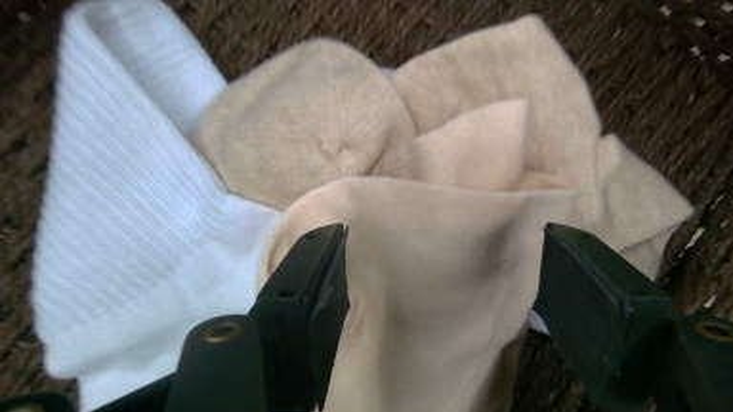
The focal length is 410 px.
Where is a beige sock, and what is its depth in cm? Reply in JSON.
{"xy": [298, 126], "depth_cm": 12.2}
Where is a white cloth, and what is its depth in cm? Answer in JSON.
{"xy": [149, 239], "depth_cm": 12.2}
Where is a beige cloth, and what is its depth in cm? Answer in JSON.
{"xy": [510, 166], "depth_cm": 10.8}
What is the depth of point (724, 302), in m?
0.132
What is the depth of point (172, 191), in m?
0.122
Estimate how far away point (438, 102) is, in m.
0.138
